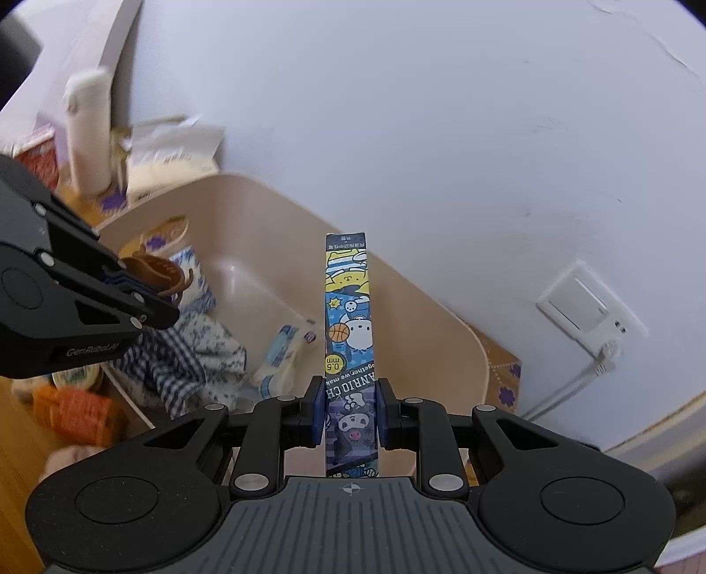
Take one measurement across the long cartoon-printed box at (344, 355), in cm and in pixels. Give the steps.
Physical size ≈ 2.2 cm
Edge pixels: (325, 356), (374, 354)
Size in pixels = √((374 − 325)² + (356 − 354)²) = 49 px
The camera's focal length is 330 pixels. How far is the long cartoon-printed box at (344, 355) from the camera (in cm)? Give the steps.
Distance = focal length × physical size / size in pixels = 330 × 2.2 / 49 = 14.8 cm
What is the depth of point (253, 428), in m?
0.078
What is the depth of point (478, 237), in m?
0.373
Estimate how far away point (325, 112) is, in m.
0.349
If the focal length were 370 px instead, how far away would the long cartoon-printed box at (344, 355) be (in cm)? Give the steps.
Distance = focal length × physical size / size in pixels = 370 × 2.2 / 49 = 16.6 cm
